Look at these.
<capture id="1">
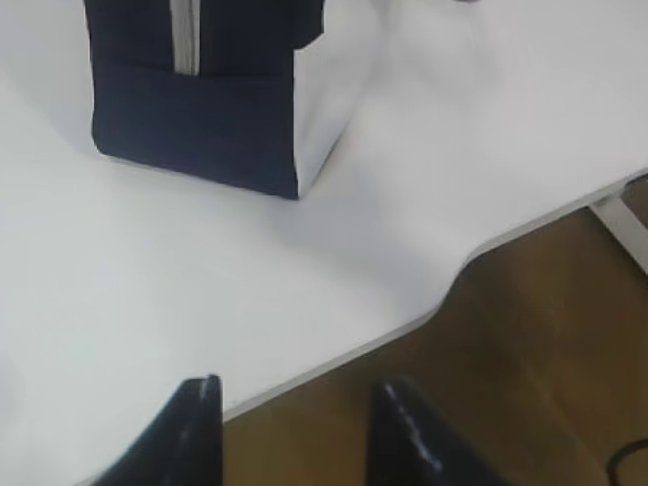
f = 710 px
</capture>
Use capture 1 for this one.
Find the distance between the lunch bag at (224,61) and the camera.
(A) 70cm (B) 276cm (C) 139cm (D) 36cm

D

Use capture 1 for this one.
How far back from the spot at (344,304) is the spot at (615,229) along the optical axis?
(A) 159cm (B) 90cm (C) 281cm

B

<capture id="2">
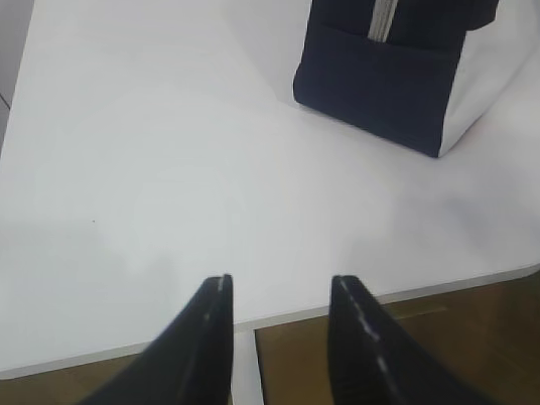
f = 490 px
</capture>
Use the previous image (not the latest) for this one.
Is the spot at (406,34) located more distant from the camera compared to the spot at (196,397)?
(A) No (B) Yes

B

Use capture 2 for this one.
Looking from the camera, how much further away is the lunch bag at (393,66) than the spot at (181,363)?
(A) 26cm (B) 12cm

A

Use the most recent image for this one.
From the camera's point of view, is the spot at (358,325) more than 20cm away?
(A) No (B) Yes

A

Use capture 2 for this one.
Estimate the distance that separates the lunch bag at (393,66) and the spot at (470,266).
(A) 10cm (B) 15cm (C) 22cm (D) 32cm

B

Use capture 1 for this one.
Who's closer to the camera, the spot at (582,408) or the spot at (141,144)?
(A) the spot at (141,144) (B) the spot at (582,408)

A

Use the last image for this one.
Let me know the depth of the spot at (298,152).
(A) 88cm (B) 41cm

B

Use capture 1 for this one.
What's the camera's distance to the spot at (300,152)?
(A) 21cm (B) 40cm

B

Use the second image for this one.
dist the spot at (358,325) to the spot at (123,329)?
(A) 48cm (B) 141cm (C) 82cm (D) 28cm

D

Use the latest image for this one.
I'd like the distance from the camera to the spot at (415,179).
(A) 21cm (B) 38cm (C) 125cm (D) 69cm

B

